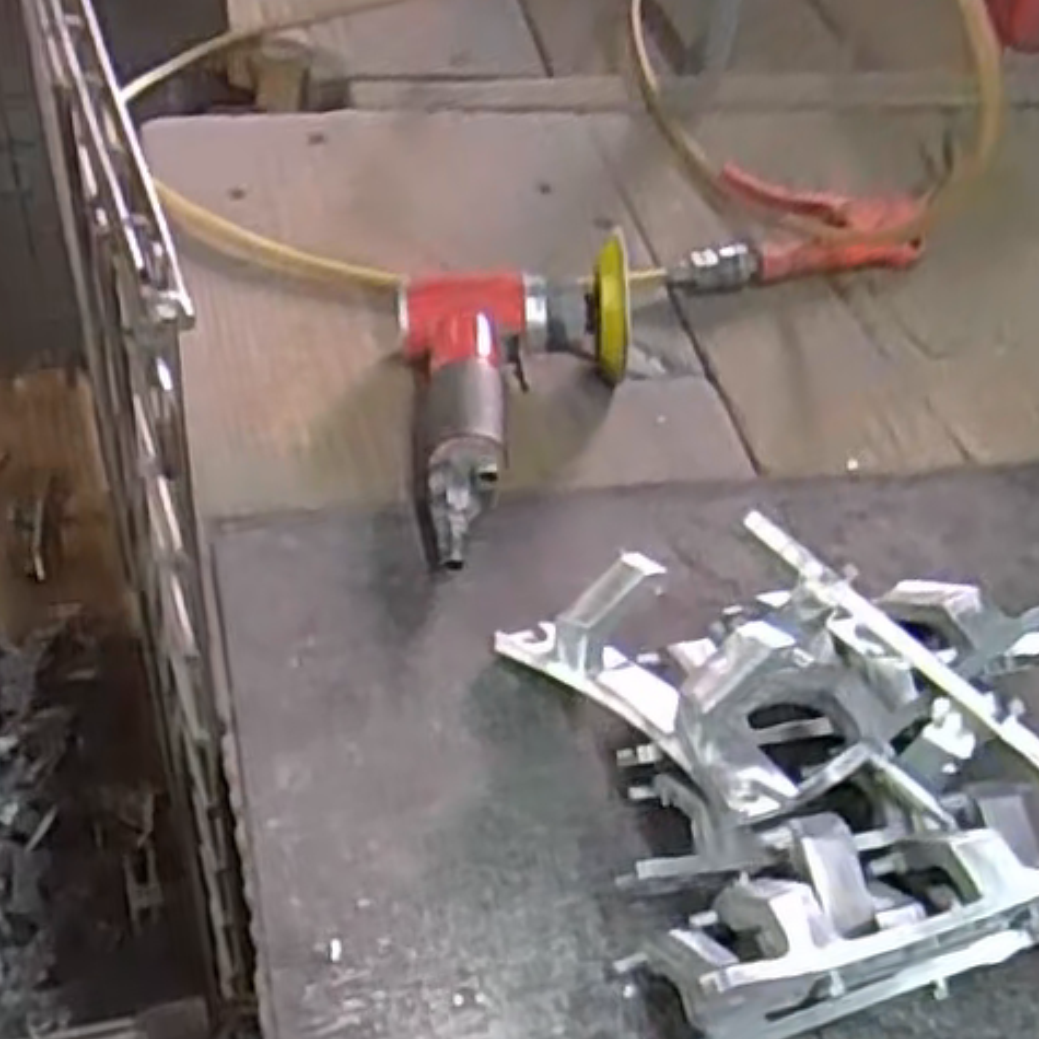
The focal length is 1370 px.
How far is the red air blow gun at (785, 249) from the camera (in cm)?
79.1
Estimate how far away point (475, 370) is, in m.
0.619
